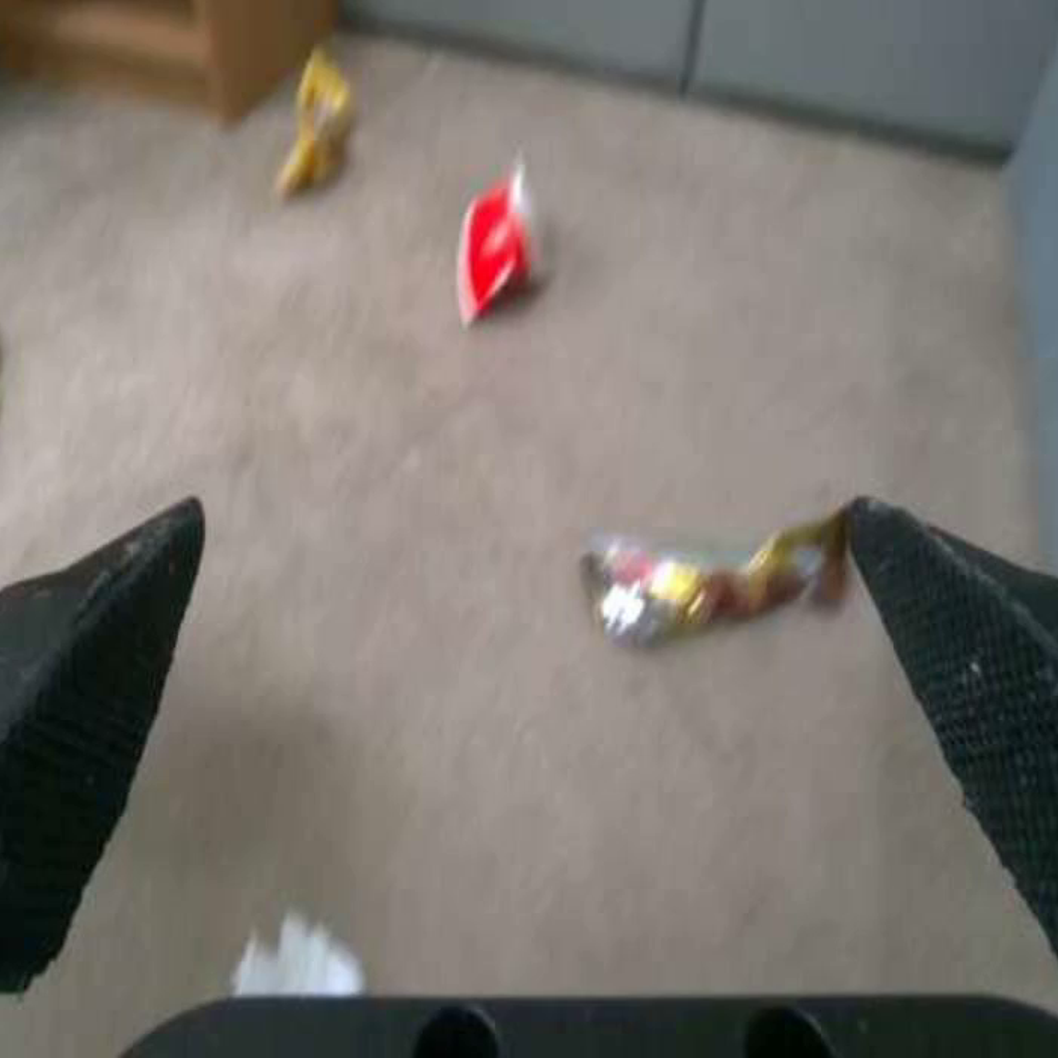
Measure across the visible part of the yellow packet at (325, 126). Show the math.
Actual size ≈ 6.7 cm
Opposite edges: (296, 120), (349, 132)
Size in pixels = √((349 - 296)² + (132 - 120)²) = 54 px
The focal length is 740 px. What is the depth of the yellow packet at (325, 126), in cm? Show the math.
Depth = focal length × actual size / size in pixels = 740 × 6.7 / 54 = 91.8 cm
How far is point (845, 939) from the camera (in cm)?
40.6
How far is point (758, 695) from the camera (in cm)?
49.4
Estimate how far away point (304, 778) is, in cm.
46.7
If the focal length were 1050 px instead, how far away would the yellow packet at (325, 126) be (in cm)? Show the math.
Depth = focal length × actual size / size in pixels = 1050 × 6.7 / 54 = 130.3 cm
